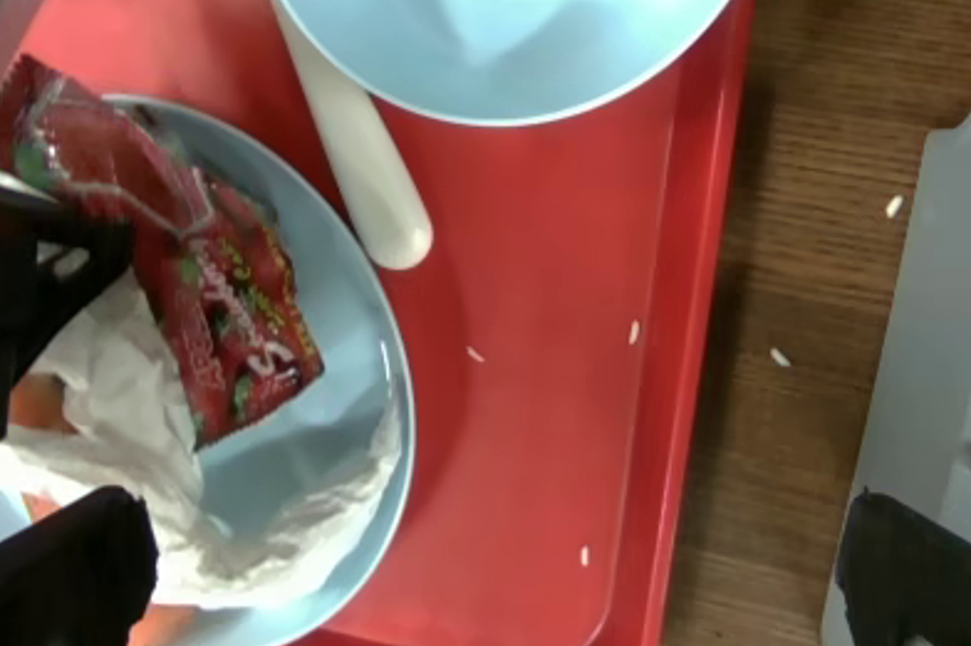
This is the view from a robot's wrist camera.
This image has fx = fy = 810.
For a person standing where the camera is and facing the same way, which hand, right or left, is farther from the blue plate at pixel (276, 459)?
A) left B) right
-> B
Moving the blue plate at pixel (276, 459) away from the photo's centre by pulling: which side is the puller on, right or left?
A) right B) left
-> B
